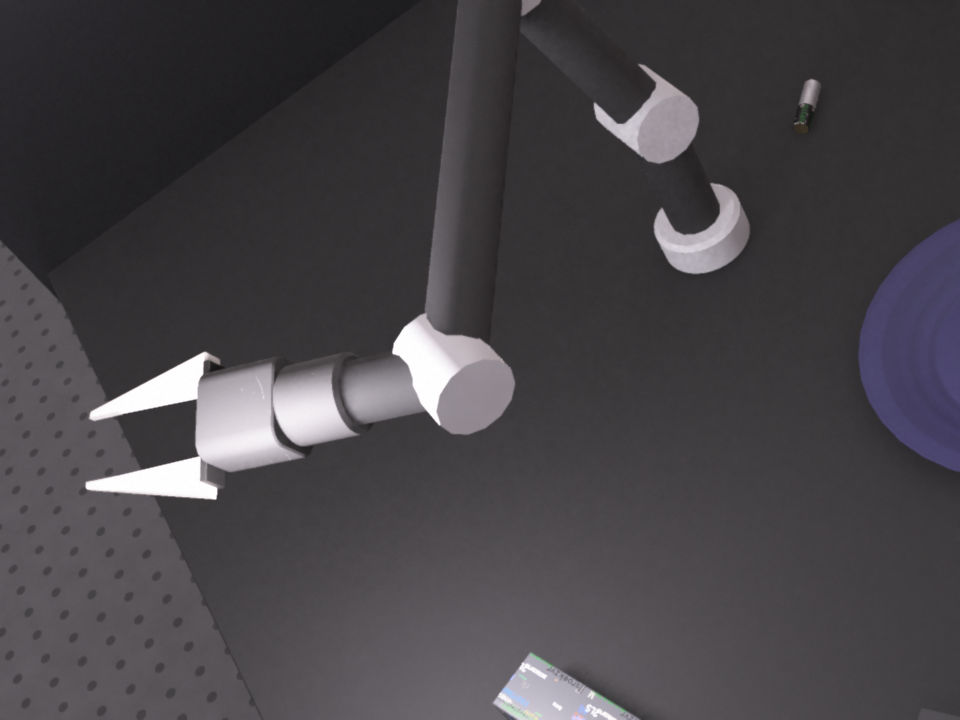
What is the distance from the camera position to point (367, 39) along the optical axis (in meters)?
1.724

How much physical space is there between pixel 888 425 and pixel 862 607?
135mm

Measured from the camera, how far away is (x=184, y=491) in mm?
1093

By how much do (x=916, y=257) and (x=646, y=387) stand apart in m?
0.229

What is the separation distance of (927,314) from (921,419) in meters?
0.097

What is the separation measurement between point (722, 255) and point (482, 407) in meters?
0.377

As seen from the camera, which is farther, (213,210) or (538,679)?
(213,210)

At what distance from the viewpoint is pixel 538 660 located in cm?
113.5

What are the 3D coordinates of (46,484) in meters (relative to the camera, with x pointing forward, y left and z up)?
(2.862, 0.760, -0.218)

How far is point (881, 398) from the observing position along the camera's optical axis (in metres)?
1.171

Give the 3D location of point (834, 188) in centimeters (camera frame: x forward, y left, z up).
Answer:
(133.2, -28.9, 14.0)

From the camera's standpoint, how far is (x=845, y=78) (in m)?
1.401

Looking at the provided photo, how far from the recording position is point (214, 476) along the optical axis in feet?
3.587

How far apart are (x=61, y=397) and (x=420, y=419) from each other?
5.800 ft

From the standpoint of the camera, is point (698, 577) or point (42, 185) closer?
point (698, 577)

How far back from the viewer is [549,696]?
3.655 feet

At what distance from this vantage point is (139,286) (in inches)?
64.40

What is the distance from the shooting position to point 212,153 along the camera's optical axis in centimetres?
171.9

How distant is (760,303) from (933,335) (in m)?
0.147

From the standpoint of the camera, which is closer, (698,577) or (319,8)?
(698,577)

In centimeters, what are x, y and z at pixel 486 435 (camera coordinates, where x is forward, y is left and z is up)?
(132.9, -0.5, -6.1)
